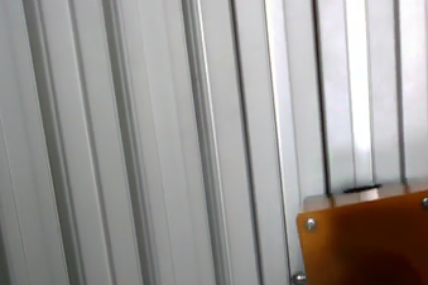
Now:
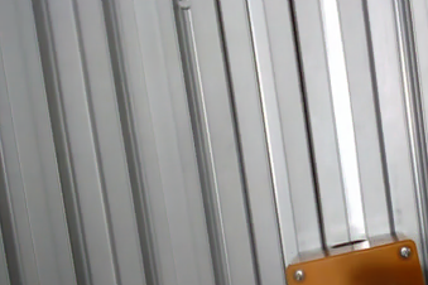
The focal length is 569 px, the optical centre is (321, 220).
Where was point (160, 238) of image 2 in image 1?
[150, 181]
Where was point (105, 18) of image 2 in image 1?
out of view
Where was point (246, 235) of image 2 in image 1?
[245, 177]
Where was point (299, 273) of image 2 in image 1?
[311, 221]
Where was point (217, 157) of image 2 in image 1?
[209, 89]
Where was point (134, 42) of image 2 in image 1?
out of view
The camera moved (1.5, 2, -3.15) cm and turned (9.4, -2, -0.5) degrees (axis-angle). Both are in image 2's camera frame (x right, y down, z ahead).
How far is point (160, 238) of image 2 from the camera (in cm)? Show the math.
In image 1: (150, 181)
Lens distortion: small
Without the rotation = (150, 181) rotated by (-9.4, 2, 0.5) degrees = (171, 273)
Disparity in y = 273 − 238 = 35 px
Pixels from centre = 273 − 220 = 53 px
Depth = (focal length × move down − pixels from centre × move ahead) ÷ disparity = (569 × 2 − 53 × (-3.15)) ÷ 35 = (1138 − (-166.95)) ÷ 35 = 1304.95 ÷ 35 = 37.3 cm
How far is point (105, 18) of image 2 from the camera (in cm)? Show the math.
In image 1: out of view, so can't triangulate
Estimated depth ≈ 36.3 cm
